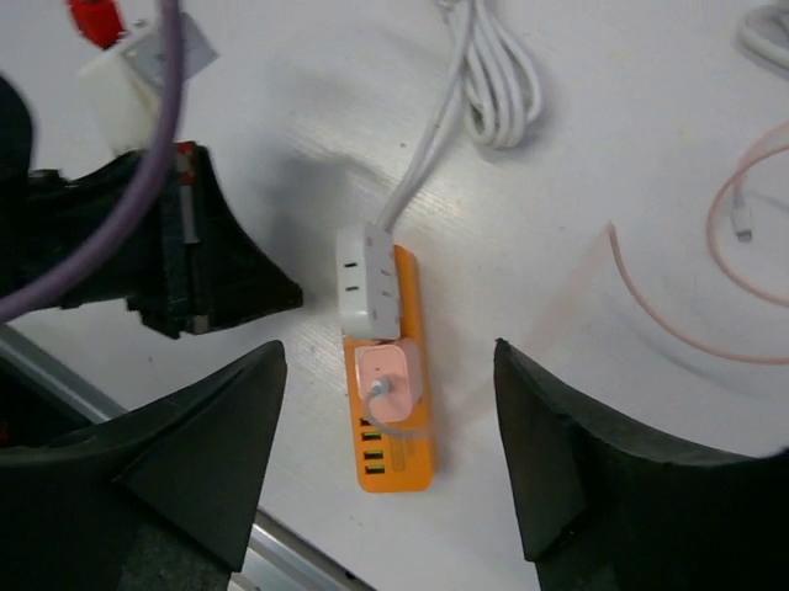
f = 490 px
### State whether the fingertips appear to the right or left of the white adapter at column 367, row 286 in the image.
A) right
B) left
A)

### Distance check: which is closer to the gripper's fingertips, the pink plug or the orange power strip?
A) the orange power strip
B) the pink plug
B)

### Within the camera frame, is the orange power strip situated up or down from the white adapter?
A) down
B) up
A)

